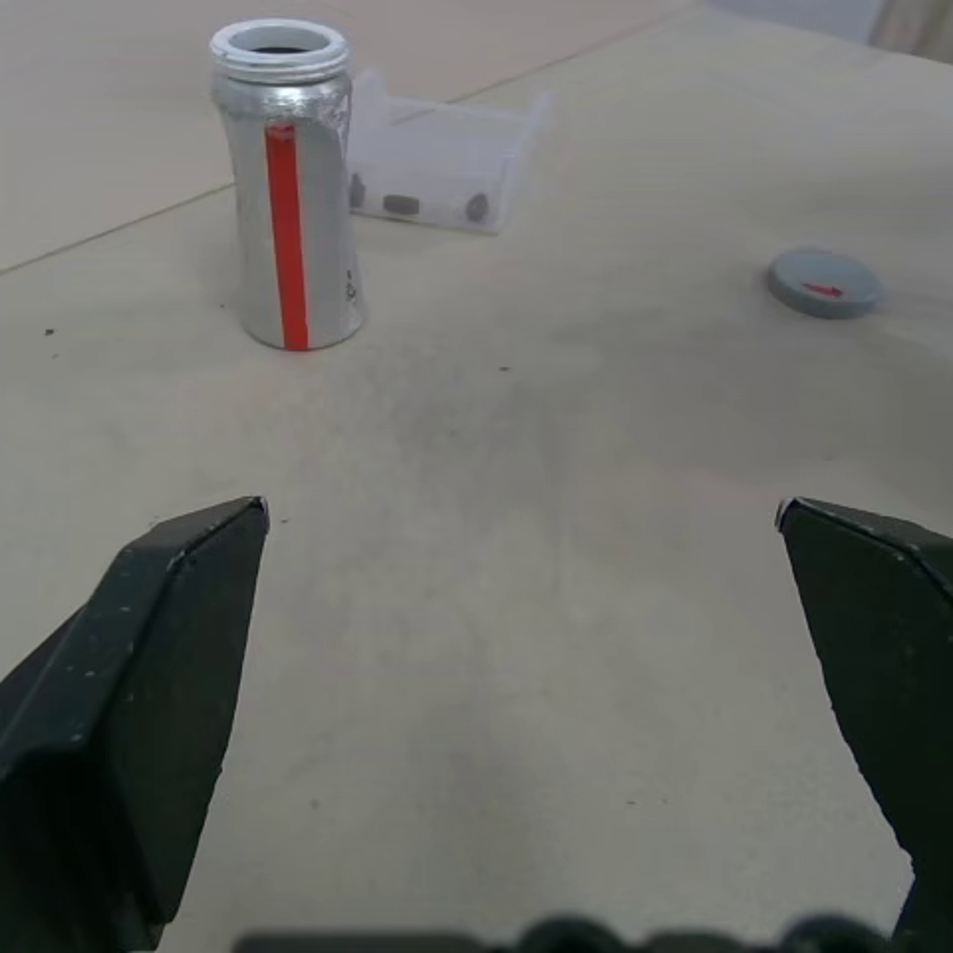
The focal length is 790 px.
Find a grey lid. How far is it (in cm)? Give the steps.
Pixel: (815, 282)
Opposite edges: (769, 274), (880, 296)
Size in the image = √((880 - 769)² + (296 - 274)²) = 113 px
Physical size ≈ 5.1 cm
Depth = focal length · physical size / size in the image = 790 · 5.1 / 113 = 35.7 cm
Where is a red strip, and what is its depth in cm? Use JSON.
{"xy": [280, 137], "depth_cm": 25.9}
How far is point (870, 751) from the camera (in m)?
0.081
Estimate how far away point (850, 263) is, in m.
0.378
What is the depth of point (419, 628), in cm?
22.0
